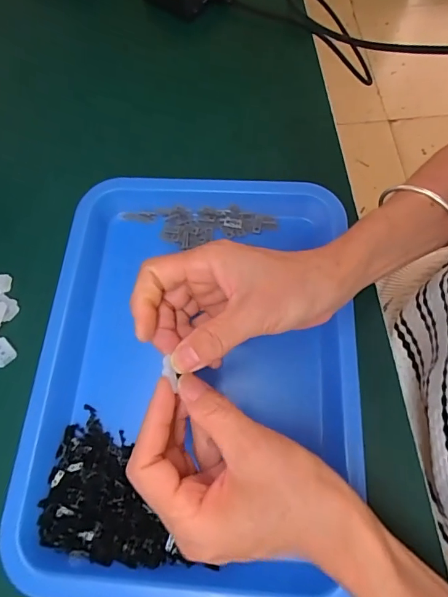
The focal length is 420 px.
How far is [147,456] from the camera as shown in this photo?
236 millimetres

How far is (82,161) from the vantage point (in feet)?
1.75

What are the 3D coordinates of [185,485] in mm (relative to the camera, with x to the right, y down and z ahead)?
(-19, 89, 231)

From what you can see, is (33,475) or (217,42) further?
(217,42)

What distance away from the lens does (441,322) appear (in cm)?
30.4

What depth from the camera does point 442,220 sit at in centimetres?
29.6

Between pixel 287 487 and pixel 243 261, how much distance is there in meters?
0.12

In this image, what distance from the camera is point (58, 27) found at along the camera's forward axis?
0.48 m

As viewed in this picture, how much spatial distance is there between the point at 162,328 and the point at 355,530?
14.4 cm

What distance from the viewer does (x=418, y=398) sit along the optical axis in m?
0.37

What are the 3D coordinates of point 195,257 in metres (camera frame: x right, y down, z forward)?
(-0.017, -0.027, 0.256)

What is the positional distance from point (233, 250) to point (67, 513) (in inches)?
8.13

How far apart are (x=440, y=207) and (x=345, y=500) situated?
0.647 ft

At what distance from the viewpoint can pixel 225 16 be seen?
42.3 cm

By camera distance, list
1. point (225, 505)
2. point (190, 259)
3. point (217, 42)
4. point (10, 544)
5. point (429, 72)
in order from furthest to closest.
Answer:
point (429, 72) > point (217, 42) > point (10, 544) > point (190, 259) > point (225, 505)

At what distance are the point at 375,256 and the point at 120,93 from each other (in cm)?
39.2

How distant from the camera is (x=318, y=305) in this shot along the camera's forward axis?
0.819 ft

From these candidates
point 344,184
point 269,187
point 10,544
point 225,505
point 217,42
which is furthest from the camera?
point 217,42

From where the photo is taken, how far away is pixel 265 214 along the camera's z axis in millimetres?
358

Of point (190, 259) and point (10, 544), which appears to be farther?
point (10, 544)

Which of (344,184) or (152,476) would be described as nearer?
(152,476)

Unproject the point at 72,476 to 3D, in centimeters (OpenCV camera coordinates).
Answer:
(-10.3, 11.6, 31.6)

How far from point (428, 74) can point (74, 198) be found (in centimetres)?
117.5
